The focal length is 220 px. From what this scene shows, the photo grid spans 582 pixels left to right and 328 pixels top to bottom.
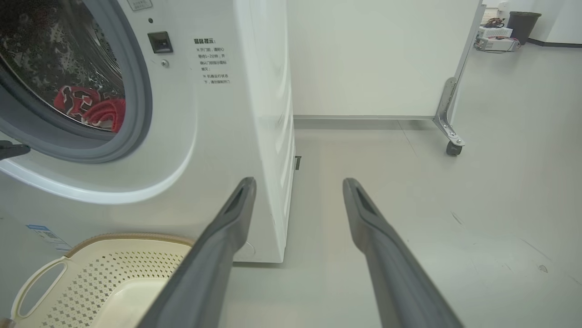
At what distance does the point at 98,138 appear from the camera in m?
0.35

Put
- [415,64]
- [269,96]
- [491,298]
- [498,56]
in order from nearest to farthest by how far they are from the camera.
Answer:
[269,96] → [491,298] → [415,64] → [498,56]

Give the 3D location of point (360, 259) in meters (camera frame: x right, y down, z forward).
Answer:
(0.155, 0.216, 0.499)

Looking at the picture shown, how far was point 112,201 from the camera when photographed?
37.4 centimetres

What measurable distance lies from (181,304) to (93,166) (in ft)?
1.36

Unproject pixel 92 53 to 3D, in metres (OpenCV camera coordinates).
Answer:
(-0.458, -0.251, 0.497)

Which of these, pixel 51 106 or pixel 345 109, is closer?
pixel 51 106

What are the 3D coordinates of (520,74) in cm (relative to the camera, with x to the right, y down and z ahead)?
(147.3, -56.3, 136.5)

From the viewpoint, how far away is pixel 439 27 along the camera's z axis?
65.9 cm

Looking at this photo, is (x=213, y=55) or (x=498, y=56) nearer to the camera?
(x=213, y=55)

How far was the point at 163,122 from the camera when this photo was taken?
0.29 metres

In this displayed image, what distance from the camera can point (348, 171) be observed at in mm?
734

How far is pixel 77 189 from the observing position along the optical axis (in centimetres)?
37.8

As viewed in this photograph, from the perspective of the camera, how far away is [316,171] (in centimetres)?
74.0

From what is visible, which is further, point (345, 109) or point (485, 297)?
point (345, 109)

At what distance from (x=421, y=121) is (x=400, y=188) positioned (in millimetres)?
449

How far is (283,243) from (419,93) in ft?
2.34

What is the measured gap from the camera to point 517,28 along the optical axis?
6.169 ft

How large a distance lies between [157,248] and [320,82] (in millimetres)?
698

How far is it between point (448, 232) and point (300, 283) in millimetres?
385

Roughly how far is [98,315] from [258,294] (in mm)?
311

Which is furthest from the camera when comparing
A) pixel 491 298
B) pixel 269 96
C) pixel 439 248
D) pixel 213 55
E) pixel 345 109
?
pixel 345 109

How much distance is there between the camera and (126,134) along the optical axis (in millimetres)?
299
